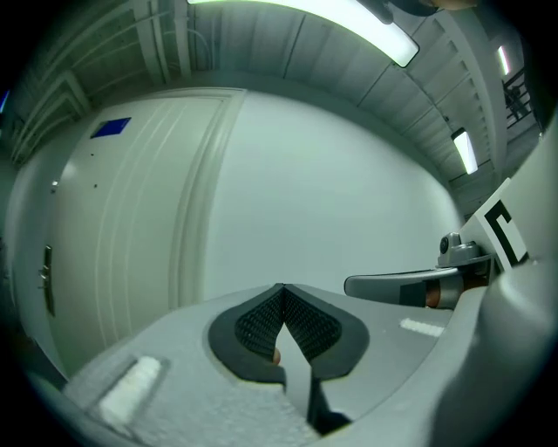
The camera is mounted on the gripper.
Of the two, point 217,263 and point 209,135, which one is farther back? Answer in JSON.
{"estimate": "point 209,135"}
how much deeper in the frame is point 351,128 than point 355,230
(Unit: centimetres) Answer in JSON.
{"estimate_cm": 20.3}
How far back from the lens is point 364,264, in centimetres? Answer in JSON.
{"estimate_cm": 43.8}
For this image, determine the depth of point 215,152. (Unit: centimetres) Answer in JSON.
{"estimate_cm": 39.2}
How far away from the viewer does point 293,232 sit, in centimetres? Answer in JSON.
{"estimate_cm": 39.8}
